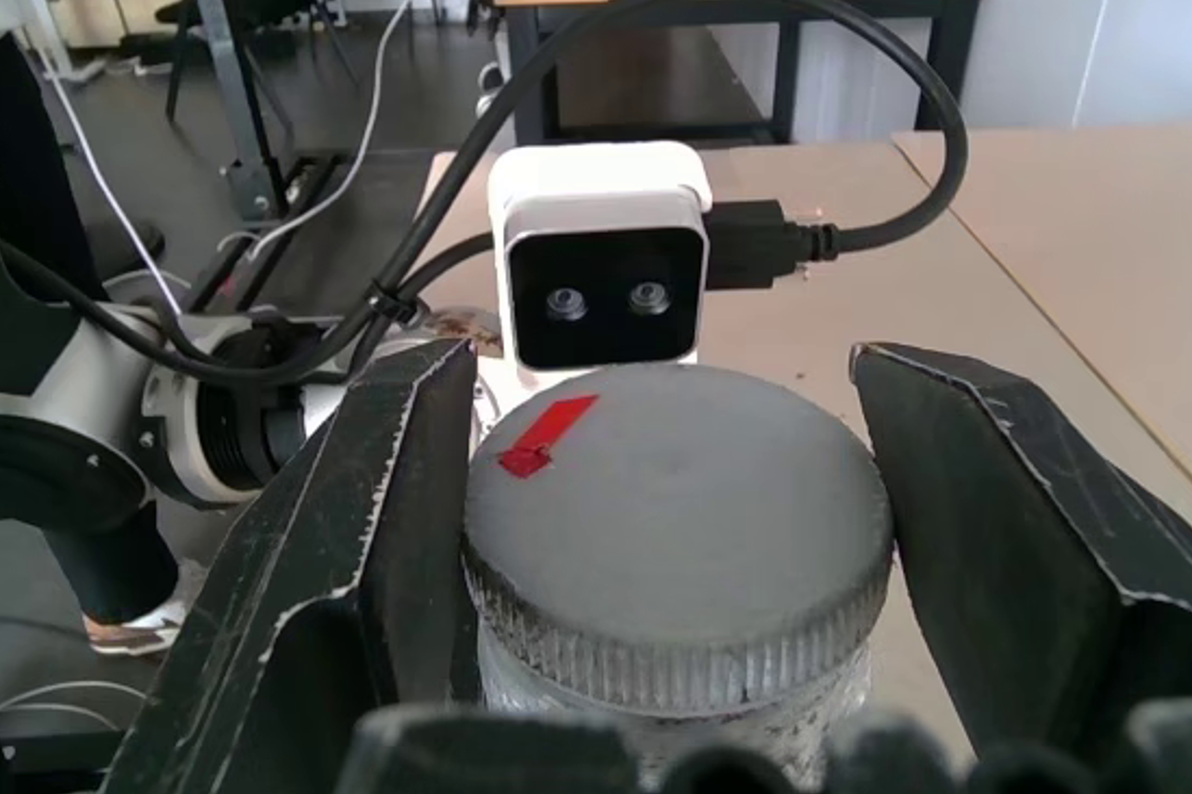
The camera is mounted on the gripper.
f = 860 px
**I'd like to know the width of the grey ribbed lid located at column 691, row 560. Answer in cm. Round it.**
Somewhere near 4 cm.

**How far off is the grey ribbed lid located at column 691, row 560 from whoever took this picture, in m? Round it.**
Roughly 0.08 m.

